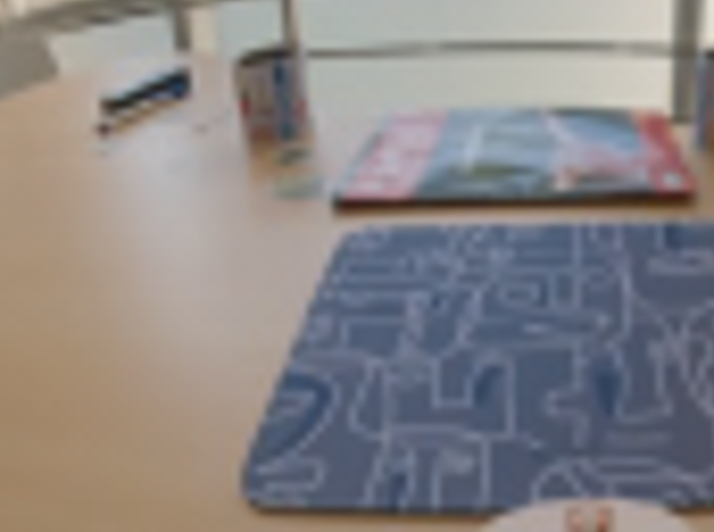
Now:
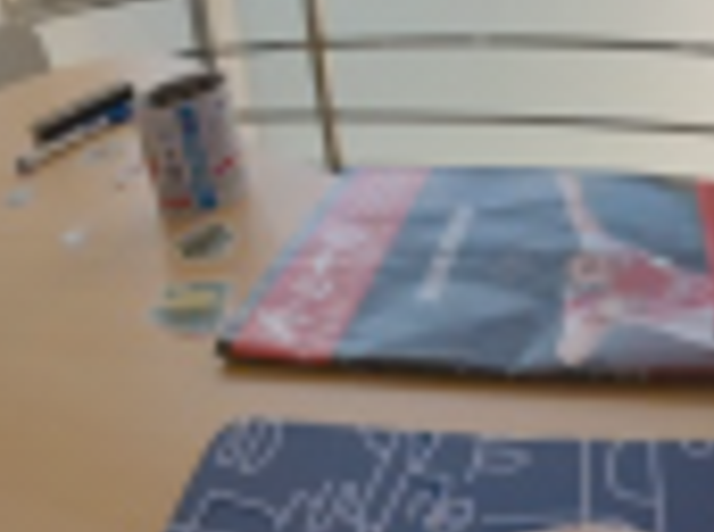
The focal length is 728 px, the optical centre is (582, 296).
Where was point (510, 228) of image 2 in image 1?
[514, 135]
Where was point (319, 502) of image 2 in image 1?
[420, 259]
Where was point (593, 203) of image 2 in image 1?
[566, 125]
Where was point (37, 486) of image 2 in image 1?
[207, 281]
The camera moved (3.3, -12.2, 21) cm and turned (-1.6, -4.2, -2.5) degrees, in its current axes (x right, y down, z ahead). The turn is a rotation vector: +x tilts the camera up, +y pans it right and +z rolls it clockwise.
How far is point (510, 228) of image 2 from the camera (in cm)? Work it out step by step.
Same point in image 1: (514, 135)
Lens distortion: small
With the camera's turn undone = (514, 135) rotated by (1.6, 4.2, 2.5) degrees = (575, 113)
Shift in y = 113 - 228 = -115 px
Pixels from centre = 113 - 296 = -183 px
Depth = (focal length * move down - pixels from centre * move ahead) / shift = (728 * (-12.2) - (-183) * 21) / (-115) = (-8881.6 - (-3843)) / (-115) = -5038.6 / (-115) = 43.8 cm
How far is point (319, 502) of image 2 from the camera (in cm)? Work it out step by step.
Same point in image 1: (420, 259)
Lens distortion: too large to triangulate
Estimated depth ~ 26.5 cm
